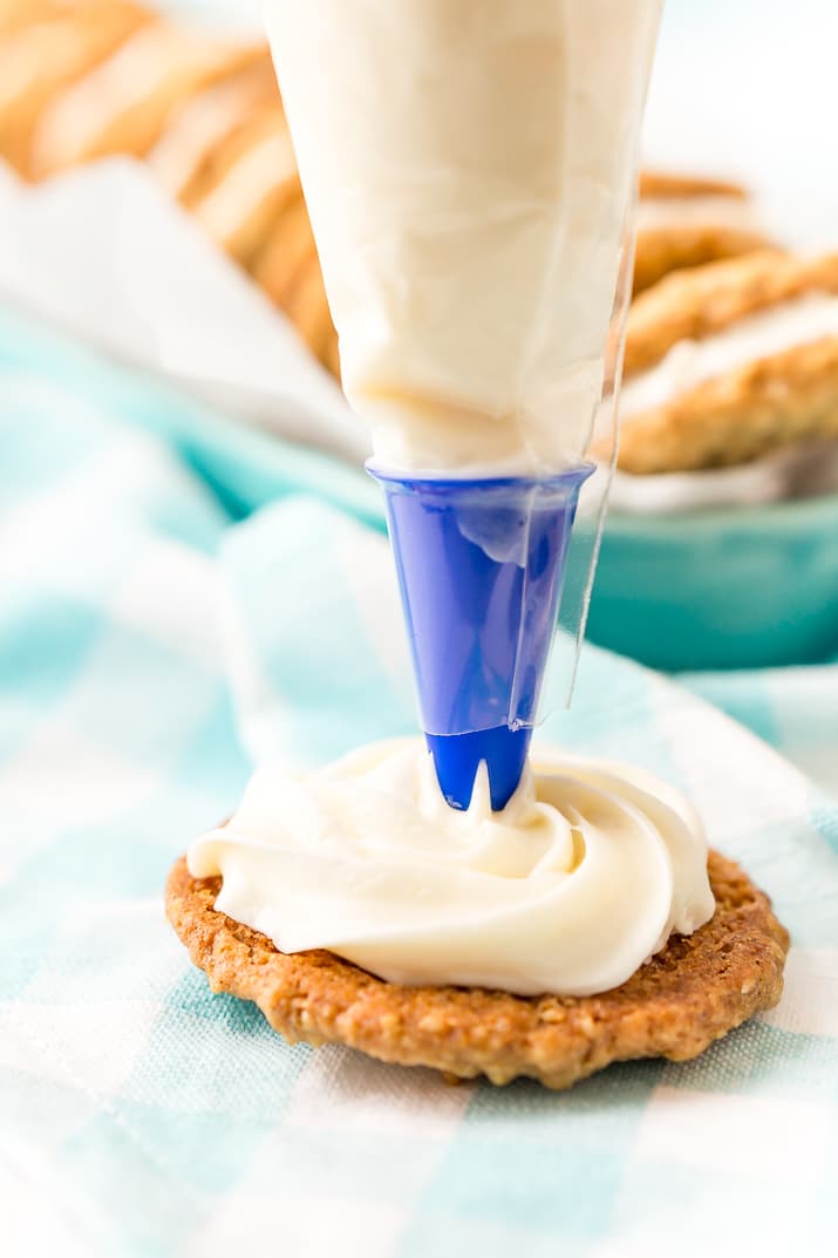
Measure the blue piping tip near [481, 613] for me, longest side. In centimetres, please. 3.7
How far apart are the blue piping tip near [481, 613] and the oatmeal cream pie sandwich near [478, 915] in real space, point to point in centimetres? 3.3
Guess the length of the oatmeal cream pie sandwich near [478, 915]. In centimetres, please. 6.9
